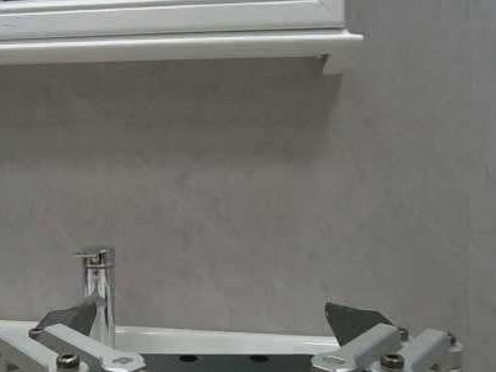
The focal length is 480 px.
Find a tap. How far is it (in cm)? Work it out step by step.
Location: (97, 258)
Edges: (83, 296), (114, 296)
Size in pixels = 114 − 83 = 31 px
Physical size ≈ 4.1 cm
Distance = focal length × physical size ÷ size in pixels = 480 × 4.1 ÷ 31 = 63.5 cm
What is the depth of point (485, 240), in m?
0.636
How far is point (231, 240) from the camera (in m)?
0.680
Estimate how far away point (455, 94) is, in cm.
64.3
